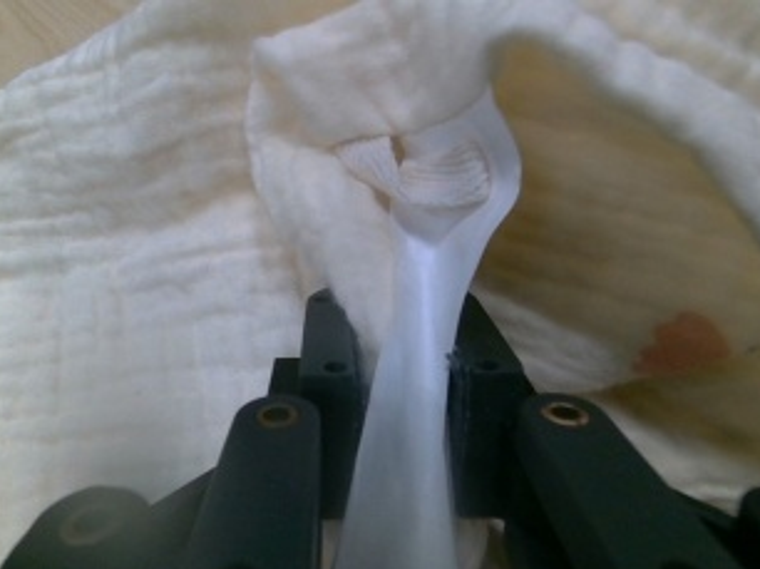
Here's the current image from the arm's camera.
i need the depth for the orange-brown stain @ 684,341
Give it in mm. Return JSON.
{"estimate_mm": 92}
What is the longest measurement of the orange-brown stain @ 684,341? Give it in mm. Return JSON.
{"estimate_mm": 14}
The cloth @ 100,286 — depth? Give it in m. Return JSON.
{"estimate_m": 0.118}
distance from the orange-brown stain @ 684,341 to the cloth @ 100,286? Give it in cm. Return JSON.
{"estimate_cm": 11.5}
